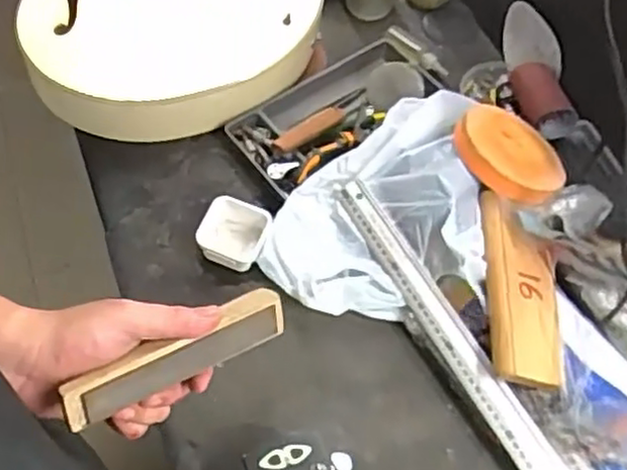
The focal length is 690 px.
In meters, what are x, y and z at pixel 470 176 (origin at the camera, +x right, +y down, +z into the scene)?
(0.161, -0.063, 0.781)

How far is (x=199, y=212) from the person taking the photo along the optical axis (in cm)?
84.6

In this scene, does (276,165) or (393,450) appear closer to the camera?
(393,450)

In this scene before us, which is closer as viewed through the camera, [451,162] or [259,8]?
[451,162]

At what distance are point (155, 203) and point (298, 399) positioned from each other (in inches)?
11.58

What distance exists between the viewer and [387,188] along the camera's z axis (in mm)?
809

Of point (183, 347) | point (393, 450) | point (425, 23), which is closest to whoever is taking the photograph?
point (183, 347)

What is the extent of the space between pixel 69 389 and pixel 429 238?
447mm

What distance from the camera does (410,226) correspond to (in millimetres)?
789

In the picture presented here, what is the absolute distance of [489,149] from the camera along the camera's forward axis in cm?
77.2

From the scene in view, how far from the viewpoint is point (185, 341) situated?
0.477 metres

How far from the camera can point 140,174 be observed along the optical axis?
876mm

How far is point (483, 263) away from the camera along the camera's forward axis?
750 millimetres

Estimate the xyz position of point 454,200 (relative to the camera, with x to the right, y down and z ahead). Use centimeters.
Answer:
(13.9, -3.6, 75.0)

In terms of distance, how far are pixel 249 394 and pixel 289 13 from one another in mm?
481

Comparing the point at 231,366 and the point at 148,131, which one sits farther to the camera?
the point at 148,131

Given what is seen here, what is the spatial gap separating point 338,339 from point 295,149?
9.66 inches

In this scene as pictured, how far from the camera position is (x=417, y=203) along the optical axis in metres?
0.775

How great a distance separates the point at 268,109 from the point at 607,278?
43.5 centimetres

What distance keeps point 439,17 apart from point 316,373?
0.577 metres

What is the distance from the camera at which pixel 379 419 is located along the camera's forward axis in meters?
0.744

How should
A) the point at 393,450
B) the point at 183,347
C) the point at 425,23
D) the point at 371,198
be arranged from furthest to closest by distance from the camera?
the point at 425,23 → the point at 371,198 → the point at 393,450 → the point at 183,347

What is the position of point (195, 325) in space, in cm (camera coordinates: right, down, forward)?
(-8.4, 6.4, 47.7)
